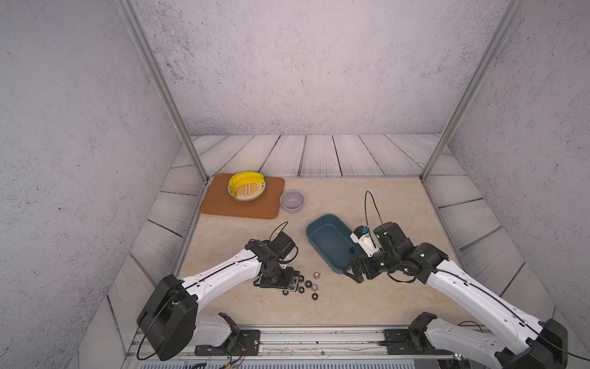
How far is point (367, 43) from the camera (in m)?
0.801
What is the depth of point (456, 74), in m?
0.879
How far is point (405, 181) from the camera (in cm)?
122.8
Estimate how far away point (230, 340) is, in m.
0.644
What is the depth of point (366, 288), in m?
0.862
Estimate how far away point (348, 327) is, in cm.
78.1
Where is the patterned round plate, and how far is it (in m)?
(252, 191), 1.160 m
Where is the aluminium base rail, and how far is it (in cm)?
(275, 342), 75.7 cm
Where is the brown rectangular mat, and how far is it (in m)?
(218, 202), 1.130 m
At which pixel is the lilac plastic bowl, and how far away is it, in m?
(292, 201), 1.090 m
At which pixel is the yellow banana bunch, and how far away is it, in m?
(242, 178), 1.158 m
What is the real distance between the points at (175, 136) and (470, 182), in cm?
125.1
